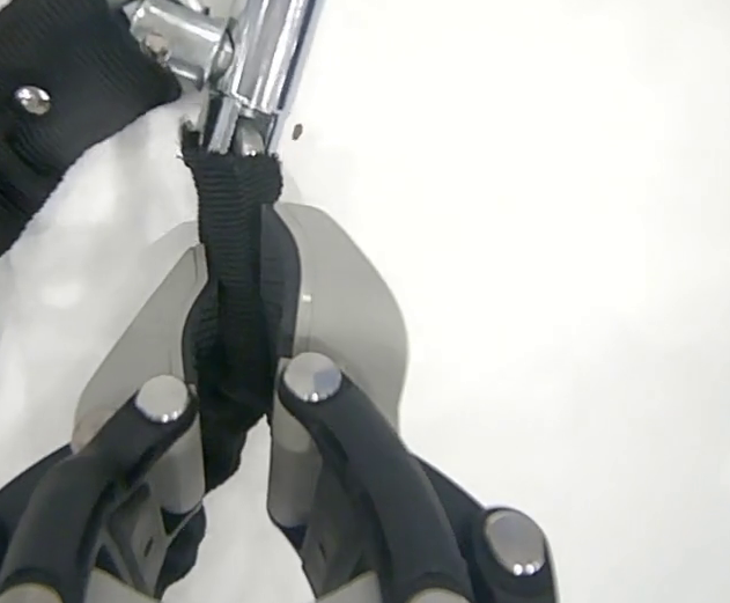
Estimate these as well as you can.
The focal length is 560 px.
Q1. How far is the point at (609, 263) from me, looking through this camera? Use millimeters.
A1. 179 mm

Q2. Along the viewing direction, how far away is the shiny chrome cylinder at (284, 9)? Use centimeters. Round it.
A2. 10 cm

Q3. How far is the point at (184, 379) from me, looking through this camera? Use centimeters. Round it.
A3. 9 cm

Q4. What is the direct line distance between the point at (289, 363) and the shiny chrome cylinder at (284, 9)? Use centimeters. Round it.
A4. 7 cm

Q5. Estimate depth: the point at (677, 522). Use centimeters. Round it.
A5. 23 cm

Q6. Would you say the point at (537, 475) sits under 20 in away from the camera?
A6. Yes

